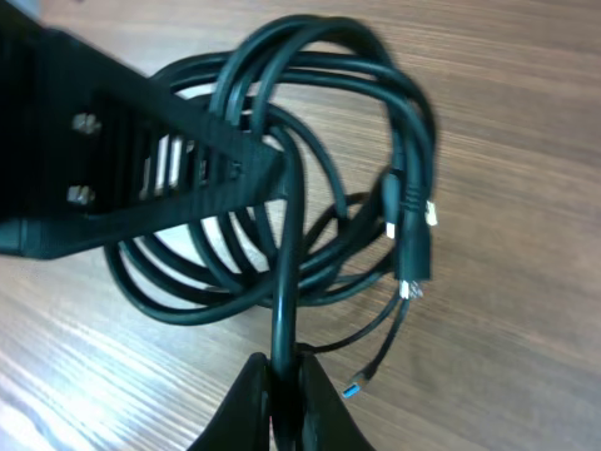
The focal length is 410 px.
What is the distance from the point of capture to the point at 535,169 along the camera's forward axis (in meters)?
0.34

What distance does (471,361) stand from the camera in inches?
12.73

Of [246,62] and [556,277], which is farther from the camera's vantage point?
[556,277]

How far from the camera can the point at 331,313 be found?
354 millimetres

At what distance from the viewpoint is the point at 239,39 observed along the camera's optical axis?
427mm

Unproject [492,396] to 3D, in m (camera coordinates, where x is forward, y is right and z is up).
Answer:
(0.315, 0.147, -0.131)

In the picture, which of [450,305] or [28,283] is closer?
[450,305]

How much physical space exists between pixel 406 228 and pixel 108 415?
38.1 centimetres

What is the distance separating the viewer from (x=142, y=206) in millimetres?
122

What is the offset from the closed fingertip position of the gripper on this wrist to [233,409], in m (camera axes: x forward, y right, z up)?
(-0.029, -0.007, 0.004)

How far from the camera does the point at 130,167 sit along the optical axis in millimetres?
122

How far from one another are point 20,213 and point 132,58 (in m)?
0.41

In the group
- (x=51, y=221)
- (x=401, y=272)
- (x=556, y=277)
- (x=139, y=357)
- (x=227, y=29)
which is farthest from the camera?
(x=227, y=29)

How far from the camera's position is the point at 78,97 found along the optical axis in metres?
0.11

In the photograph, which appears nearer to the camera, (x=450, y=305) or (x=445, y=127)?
(x=450, y=305)

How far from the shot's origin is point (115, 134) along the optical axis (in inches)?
4.67

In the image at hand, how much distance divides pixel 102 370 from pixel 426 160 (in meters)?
0.39

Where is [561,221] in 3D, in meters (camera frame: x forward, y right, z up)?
(0.326, 0.206, 0.004)

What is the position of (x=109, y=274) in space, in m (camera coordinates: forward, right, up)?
(0.412, -0.198, -0.051)

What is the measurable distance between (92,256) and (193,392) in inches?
7.08

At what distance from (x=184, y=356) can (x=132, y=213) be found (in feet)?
0.96

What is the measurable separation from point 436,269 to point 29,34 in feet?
1.02

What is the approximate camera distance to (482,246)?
33.6 centimetres

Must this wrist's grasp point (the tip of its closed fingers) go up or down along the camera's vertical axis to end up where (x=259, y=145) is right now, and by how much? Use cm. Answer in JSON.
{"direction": "up", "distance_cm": 6.1}

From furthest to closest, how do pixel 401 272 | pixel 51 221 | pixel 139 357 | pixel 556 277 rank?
pixel 139 357, pixel 556 277, pixel 401 272, pixel 51 221

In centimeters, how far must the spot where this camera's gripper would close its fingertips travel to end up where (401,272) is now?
6.2

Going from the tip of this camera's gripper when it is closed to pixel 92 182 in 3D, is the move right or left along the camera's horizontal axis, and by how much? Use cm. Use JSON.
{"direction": "left", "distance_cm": 5.8}
